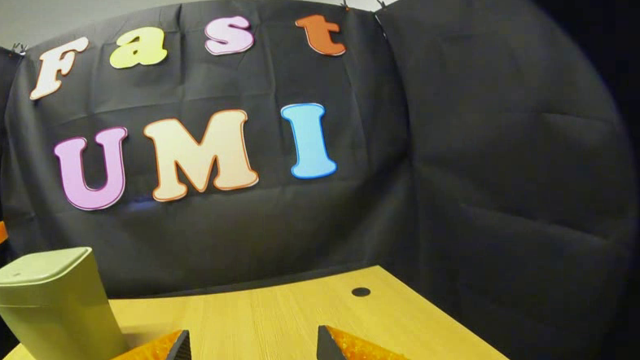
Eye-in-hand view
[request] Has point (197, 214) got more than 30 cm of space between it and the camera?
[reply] Yes
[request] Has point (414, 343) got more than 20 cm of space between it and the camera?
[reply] Yes
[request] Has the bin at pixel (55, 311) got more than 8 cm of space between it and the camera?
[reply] Yes
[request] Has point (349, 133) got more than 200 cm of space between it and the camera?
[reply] No
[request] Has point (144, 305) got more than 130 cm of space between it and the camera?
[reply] No
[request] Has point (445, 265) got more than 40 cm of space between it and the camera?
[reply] Yes
